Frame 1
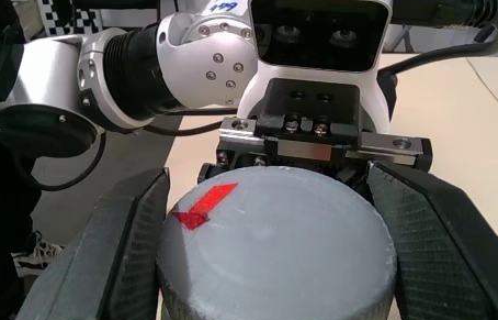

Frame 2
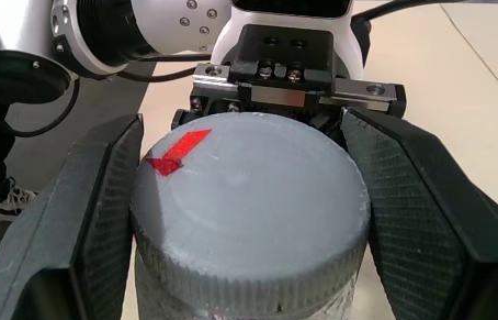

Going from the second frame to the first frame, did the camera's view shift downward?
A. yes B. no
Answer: B
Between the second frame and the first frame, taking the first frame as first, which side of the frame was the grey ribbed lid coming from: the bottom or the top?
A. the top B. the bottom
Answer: B
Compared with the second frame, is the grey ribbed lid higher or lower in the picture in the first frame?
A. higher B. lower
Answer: B
